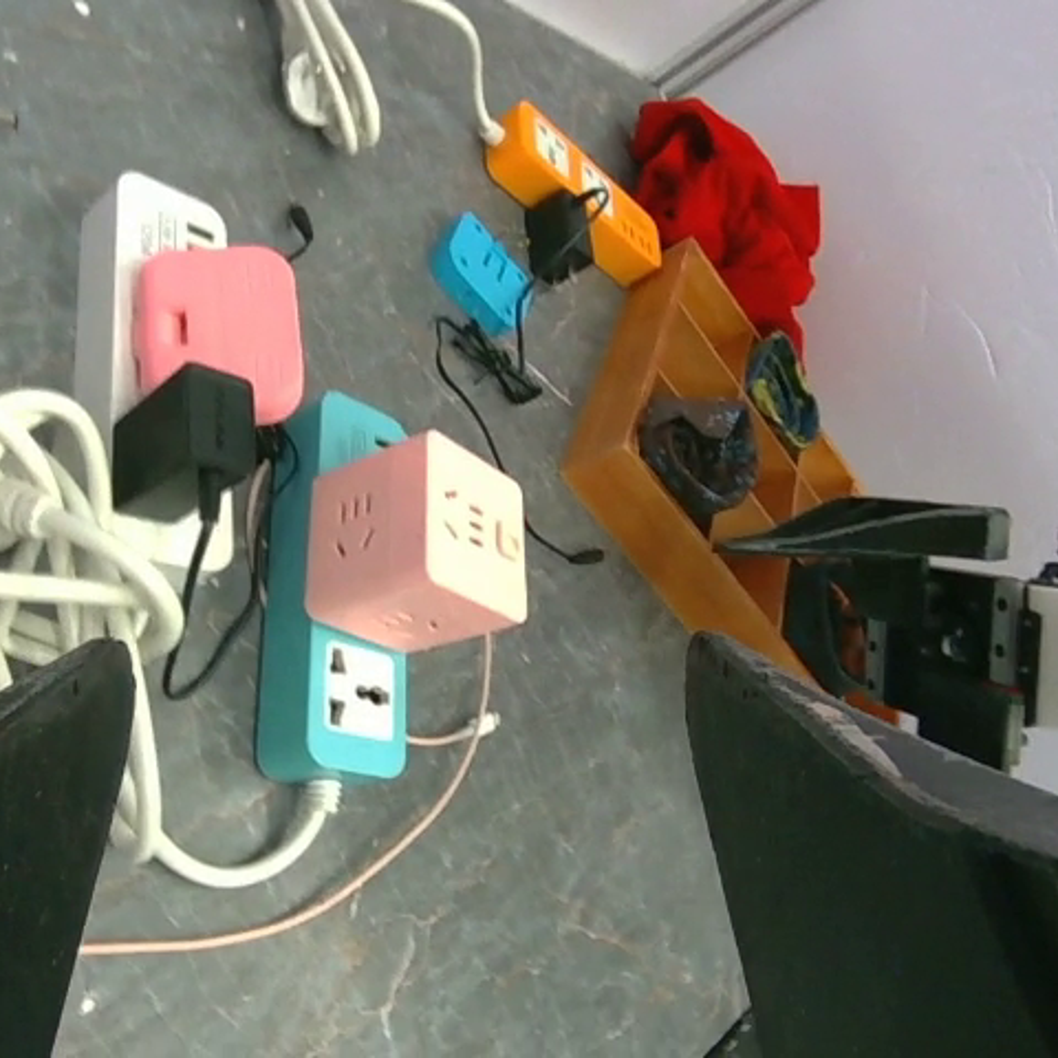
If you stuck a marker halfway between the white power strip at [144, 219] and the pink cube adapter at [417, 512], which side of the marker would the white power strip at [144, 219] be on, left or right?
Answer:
Left
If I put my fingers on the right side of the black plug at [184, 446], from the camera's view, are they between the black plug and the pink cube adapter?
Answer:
Yes
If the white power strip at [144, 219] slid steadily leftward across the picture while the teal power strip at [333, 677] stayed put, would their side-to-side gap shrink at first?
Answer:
No
